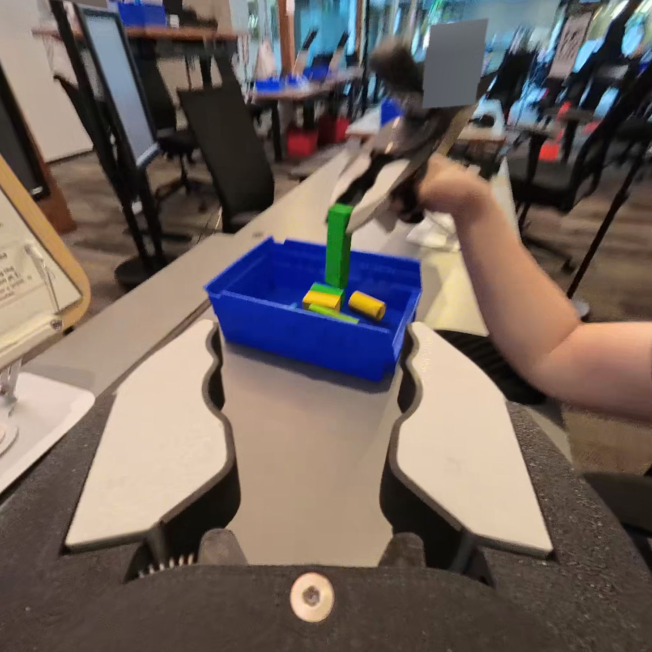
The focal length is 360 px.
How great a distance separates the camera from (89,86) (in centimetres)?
162.0

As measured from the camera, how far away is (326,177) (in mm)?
1490

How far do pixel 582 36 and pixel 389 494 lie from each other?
308.1cm

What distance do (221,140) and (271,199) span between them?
37.3 cm

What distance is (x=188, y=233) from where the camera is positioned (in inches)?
107.98

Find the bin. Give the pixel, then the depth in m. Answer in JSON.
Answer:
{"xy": [305, 334], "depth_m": 0.505}

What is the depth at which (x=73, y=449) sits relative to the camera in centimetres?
7.2

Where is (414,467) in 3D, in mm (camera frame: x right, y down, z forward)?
(18, 29, 72)

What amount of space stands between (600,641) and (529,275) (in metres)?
0.47

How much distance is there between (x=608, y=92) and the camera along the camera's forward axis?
449.8 centimetres

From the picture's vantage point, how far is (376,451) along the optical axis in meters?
0.42

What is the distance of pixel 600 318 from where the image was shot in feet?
6.30

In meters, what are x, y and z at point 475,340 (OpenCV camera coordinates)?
(0.231, 0.024, 0.568)

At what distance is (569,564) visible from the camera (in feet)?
0.19

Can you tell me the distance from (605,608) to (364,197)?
0.39m
